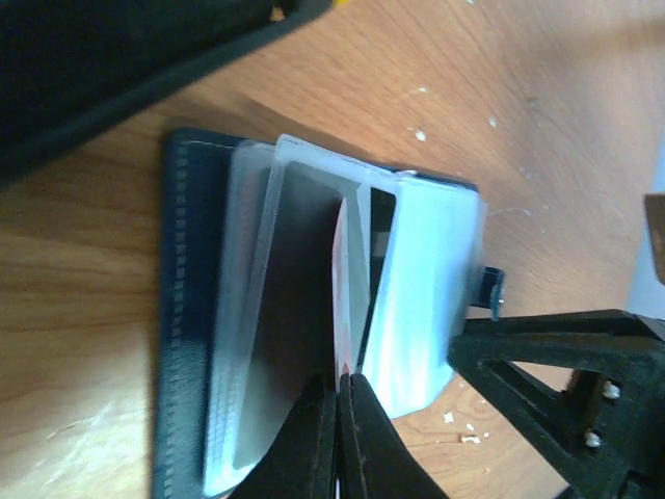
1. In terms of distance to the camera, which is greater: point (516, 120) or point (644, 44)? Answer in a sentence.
Point (644, 44) sits farther back.
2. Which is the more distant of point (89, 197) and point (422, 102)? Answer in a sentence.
Point (422, 102) is deeper.
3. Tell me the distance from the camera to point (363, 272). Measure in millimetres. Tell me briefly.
Roughly 144 mm from the viewpoint.
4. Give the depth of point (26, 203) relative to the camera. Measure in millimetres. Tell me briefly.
Around 79 mm.
